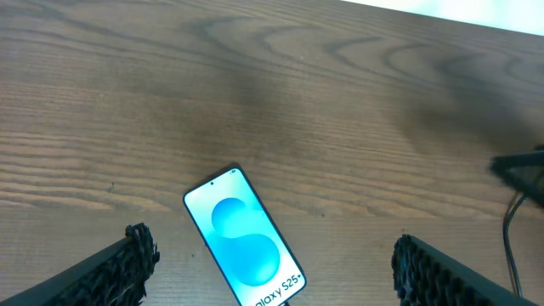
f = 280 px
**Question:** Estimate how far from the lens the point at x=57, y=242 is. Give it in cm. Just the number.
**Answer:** 28.2

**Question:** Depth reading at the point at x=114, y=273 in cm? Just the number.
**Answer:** 7.6

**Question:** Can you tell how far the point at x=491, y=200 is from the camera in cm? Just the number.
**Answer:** 40.0

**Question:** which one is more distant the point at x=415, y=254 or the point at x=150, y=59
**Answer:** point at x=150, y=59

